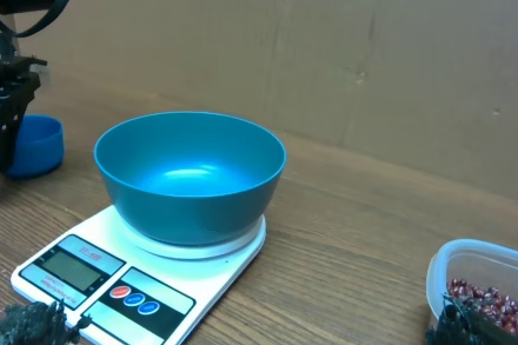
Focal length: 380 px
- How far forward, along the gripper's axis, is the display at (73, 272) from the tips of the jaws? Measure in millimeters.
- Approximately 180mm
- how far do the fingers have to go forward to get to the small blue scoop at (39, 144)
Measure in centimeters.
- Approximately 34.1cm
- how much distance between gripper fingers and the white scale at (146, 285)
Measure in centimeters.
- Approximately 23.1cm
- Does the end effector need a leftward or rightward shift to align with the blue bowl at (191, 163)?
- Left
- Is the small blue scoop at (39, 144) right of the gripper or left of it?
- Left
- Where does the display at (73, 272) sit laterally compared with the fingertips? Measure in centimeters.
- 14.7cm left
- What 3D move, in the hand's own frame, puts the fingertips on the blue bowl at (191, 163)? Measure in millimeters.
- 69mm left; 83mm down; 319mm forward
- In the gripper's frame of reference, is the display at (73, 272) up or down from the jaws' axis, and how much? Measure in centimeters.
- 12.5cm down
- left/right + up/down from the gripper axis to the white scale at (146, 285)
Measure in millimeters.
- 85mm left; 130mm down
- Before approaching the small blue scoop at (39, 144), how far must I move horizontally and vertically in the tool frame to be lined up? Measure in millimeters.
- 246mm left; 69mm down
